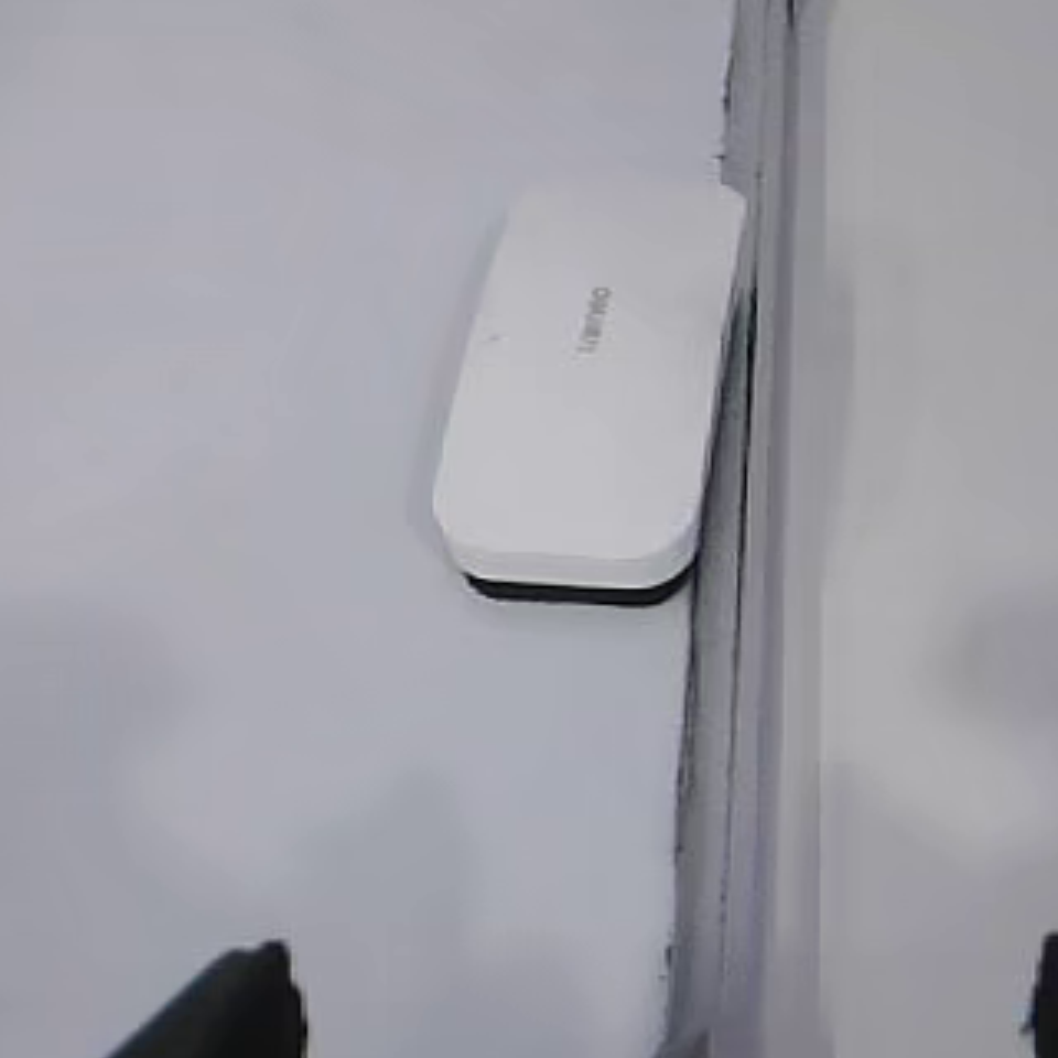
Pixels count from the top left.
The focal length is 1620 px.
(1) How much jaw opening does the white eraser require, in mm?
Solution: About 62 mm.
